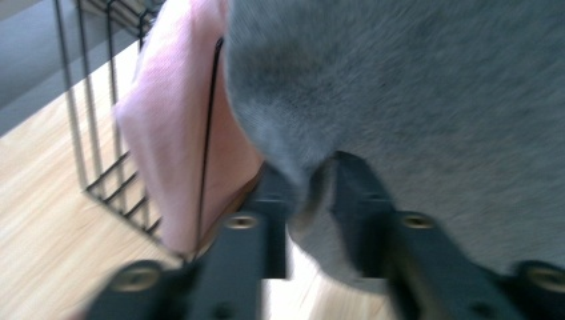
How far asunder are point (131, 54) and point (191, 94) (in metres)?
0.373

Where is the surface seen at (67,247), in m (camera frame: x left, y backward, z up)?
(0.209, -0.278, -0.084)

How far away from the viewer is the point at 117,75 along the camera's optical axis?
42.3 centimetres

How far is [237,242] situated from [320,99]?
7.2cm

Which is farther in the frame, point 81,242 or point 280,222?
point 81,242

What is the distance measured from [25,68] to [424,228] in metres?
1.828

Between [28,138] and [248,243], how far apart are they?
429mm

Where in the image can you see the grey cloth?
[432,100]

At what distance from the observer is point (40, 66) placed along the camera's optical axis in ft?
4.440

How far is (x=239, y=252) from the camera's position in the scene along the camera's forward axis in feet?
0.202

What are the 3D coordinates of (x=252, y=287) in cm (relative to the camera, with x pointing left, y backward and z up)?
(0.6, -5.3, -2.3)

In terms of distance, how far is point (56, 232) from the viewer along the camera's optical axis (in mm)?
286

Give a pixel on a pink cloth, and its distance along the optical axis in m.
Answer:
(173, 134), 0.163 m

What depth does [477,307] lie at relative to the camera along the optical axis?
0.156ft

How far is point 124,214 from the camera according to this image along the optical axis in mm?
295

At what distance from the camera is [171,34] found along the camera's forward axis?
14.5 cm

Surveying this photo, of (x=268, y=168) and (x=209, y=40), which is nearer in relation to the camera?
(x=268, y=168)

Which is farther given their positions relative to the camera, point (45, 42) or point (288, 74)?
point (45, 42)

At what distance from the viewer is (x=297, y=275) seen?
0.855ft
